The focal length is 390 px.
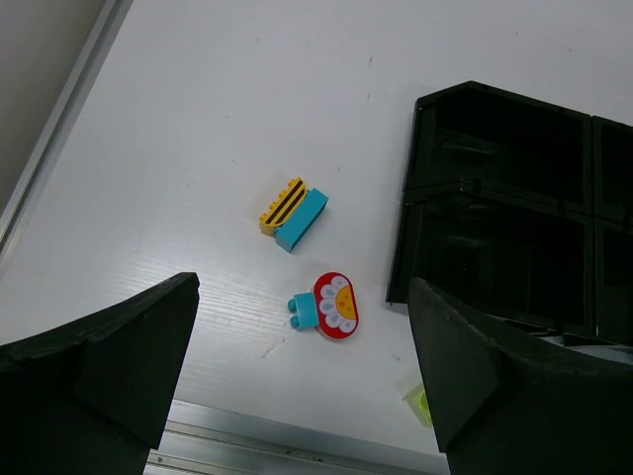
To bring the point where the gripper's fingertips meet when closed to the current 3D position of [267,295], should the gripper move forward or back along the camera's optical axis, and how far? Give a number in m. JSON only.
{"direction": "forward", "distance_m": 0.244}

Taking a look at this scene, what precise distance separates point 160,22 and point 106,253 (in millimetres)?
286

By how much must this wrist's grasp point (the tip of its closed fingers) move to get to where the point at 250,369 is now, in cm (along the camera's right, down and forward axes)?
(-5.7, 10.7, 22.4)

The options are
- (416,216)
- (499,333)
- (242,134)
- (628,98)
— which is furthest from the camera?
(628,98)

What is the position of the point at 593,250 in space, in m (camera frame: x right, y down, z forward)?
(0.267, 0.009, 0.370)

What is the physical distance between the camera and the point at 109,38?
45.1 centimetres

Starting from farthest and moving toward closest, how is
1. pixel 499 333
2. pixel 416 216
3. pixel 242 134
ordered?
pixel 242 134, pixel 416 216, pixel 499 333

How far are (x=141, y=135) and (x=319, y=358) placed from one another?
30.4 centimetres

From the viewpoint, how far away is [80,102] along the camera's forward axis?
0.42 m

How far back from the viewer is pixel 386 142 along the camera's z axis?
18.09 inches

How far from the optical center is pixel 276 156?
1.425 ft

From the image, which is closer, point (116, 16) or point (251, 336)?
point (251, 336)

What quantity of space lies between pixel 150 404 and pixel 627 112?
66.8cm

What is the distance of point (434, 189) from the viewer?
1.263ft

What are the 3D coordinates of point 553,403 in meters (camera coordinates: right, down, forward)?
(0.036, 0.025, 0.059)

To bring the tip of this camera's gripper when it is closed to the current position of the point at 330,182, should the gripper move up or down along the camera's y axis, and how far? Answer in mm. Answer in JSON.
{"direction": "up", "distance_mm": 82}

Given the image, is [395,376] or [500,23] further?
[500,23]

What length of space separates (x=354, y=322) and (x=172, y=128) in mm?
286

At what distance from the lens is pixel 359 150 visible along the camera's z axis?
451 mm

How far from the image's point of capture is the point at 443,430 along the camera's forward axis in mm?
107

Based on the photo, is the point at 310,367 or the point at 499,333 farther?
the point at 310,367

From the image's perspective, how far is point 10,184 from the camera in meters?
0.41

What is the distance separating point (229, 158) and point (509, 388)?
15.59 inches

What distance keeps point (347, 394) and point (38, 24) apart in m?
0.50

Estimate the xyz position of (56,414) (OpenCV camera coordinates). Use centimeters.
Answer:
(-4.7, 3.1, 7.0)

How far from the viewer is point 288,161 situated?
0.43 meters

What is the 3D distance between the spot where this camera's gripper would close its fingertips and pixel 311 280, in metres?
0.26
